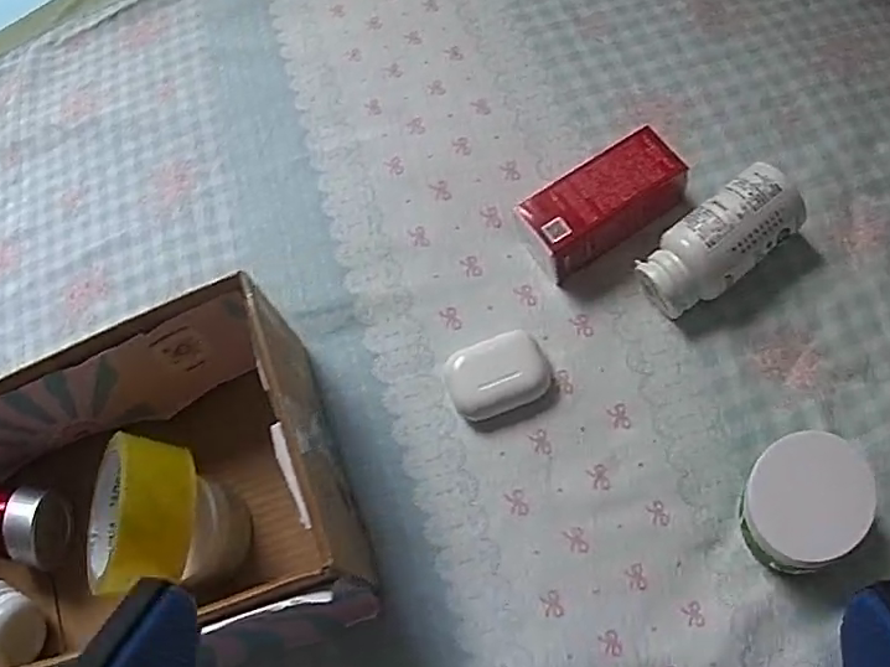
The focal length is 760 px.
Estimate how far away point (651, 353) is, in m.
0.45
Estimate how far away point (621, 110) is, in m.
0.51
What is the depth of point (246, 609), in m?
0.33
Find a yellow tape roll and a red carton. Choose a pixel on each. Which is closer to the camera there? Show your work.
Yellow tape roll: at (145, 484), depth ≈ 36.5 cm
Red carton: at (635, 181), depth ≈ 44.6 cm
Depths: 36.5 < 44.6
Closer: yellow tape roll
